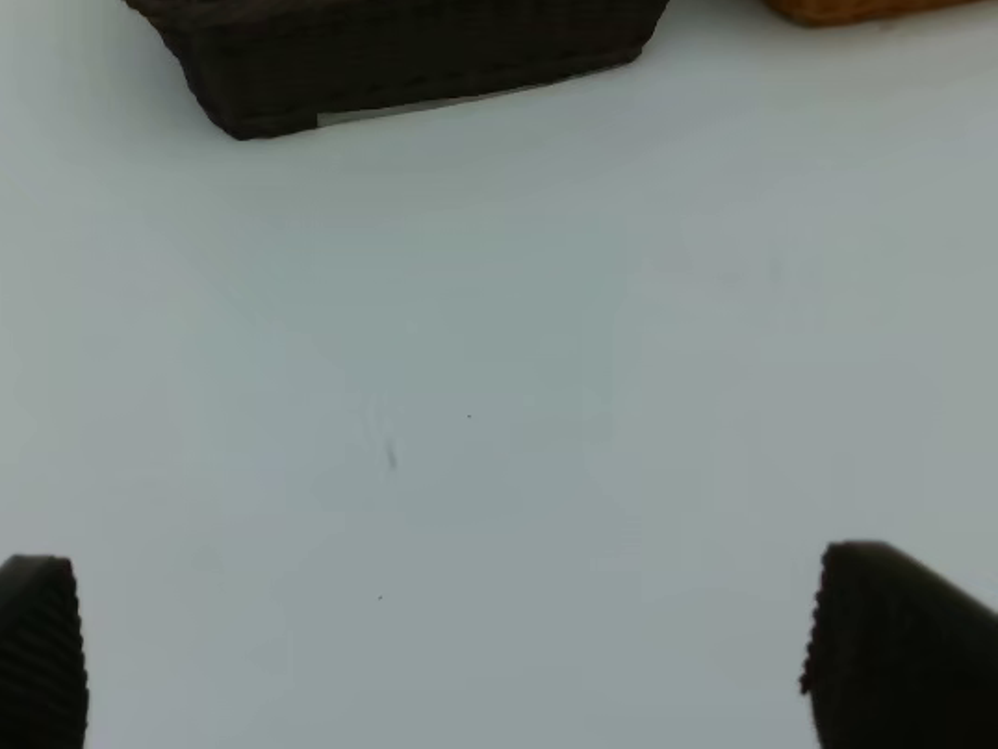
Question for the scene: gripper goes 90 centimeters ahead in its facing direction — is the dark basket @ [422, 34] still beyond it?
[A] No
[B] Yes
A
